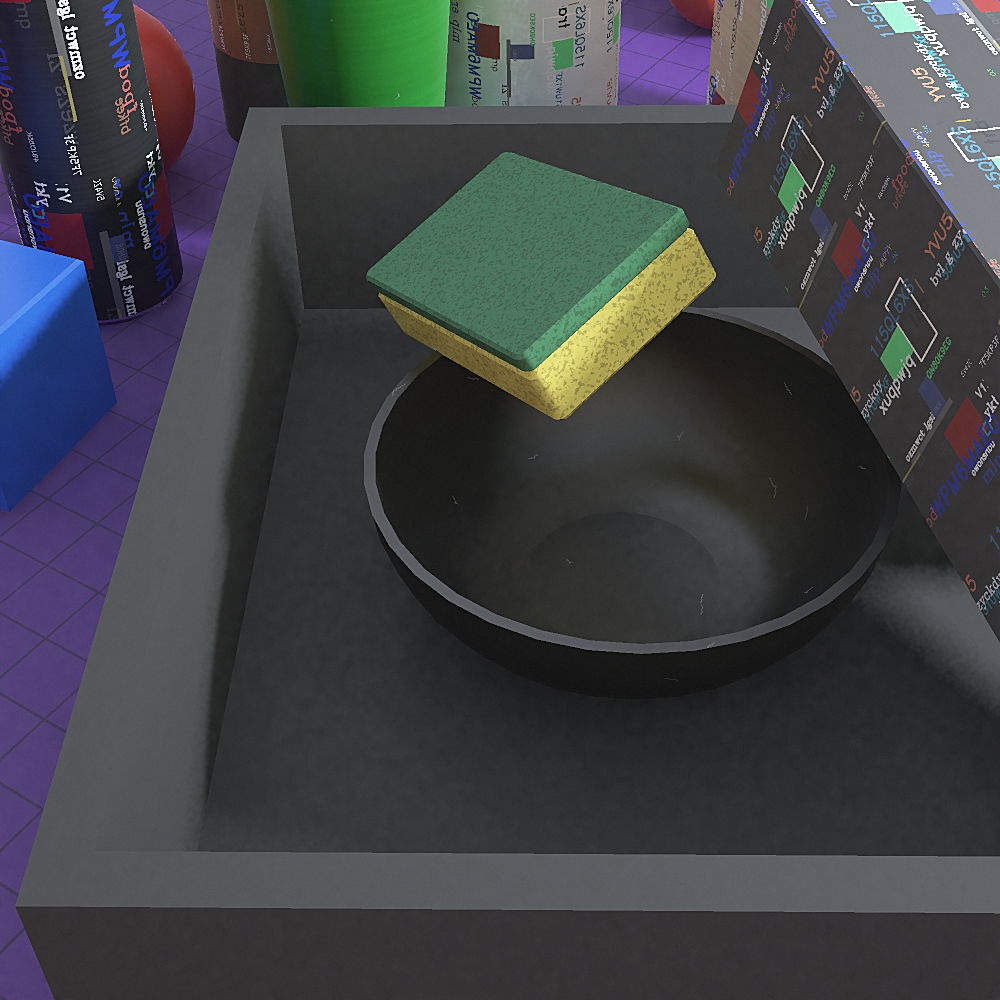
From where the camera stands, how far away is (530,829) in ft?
1.21

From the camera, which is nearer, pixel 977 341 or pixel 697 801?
pixel 977 341

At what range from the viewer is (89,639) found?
0.42 m

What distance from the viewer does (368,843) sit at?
0.37 meters

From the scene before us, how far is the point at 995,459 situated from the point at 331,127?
9.73 inches

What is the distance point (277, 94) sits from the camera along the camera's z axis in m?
0.60

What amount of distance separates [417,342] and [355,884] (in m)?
0.27

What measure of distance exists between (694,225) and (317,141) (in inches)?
5.06

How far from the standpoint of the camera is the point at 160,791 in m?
0.33

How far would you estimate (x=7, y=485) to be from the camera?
1.493 feet

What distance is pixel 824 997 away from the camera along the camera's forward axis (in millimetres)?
289

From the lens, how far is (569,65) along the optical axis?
557 millimetres

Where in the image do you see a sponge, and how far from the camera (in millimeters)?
(543, 279), 385 millimeters

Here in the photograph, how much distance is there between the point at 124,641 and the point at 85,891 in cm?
6.2

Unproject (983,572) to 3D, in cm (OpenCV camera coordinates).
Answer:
(11.3, 1.7, 35.1)

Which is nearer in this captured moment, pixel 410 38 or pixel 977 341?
pixel 977 341

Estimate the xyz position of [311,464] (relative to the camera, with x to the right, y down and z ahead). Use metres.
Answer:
(-0.059, -0.011, 0.471)

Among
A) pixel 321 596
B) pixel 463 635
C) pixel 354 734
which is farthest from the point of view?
pixel 321 596
